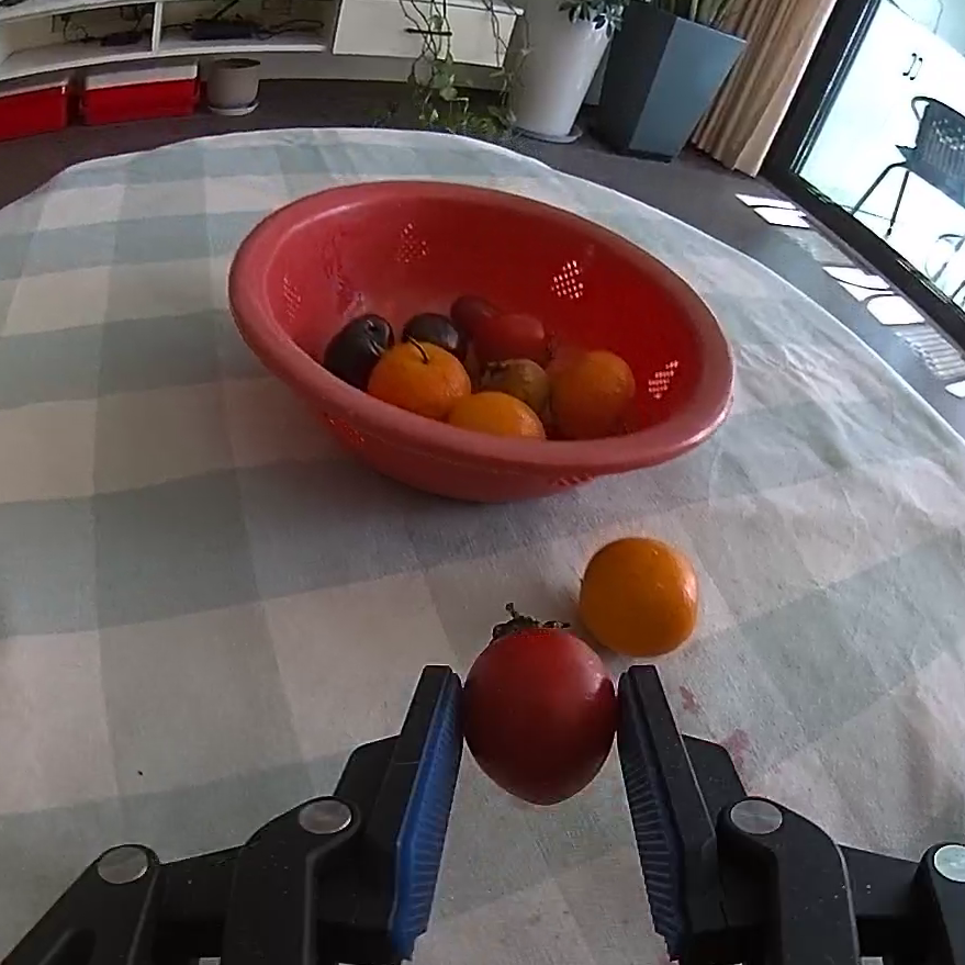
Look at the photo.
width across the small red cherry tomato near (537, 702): 1.1 inches
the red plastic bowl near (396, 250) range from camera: 11.8 inches
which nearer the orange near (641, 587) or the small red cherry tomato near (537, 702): The small red cherry tomato
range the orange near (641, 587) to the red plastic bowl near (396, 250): 8.0 inches
